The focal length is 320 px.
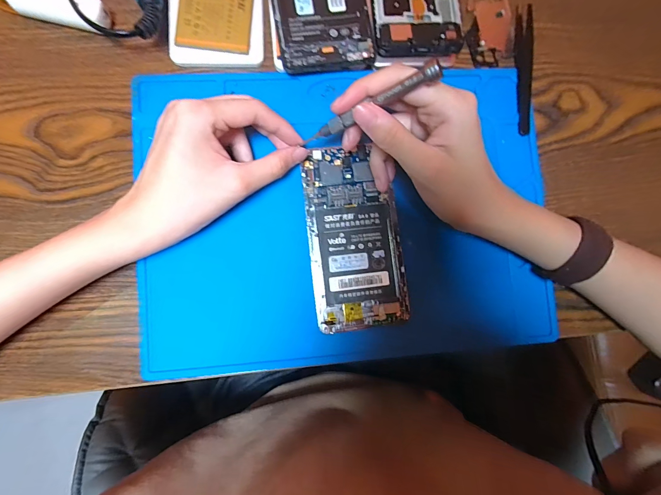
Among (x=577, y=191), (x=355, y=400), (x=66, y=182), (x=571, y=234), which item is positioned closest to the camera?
(x=571, y=234)

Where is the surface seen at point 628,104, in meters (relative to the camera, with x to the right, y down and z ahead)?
(0.264, -0.127, 0.280)

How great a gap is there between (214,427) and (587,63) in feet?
1.659

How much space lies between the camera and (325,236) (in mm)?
242

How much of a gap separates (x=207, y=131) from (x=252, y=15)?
12.9 centimetres

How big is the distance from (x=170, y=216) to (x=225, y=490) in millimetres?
241

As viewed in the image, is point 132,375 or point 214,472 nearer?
point 132,375

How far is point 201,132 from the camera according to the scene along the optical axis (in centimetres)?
18.6

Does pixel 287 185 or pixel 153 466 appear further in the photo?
pixel 153 466

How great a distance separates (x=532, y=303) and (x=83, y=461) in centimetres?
55.5

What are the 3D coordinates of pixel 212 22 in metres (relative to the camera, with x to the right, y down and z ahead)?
(-0.090, -0.172, 0.242)

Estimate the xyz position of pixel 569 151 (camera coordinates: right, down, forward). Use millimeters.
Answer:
(205, -82, 271)

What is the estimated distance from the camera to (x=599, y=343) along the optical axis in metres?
0.584

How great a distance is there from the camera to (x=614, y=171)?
0.273 meters

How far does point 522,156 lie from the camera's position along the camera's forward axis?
0.263m

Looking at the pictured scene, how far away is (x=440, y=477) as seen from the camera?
0.857 ft

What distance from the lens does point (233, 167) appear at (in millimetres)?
203

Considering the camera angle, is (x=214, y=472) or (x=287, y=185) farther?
(x=214, y=472)

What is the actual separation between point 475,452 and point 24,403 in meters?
1.221

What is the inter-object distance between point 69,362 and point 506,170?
0.368m

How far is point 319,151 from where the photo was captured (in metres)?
0.243

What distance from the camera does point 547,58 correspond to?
0.276 metres

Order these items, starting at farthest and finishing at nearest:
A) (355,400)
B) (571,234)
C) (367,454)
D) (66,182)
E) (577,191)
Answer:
(355,400)
(367,454)
(577,191)
(66,182)
(571,234)
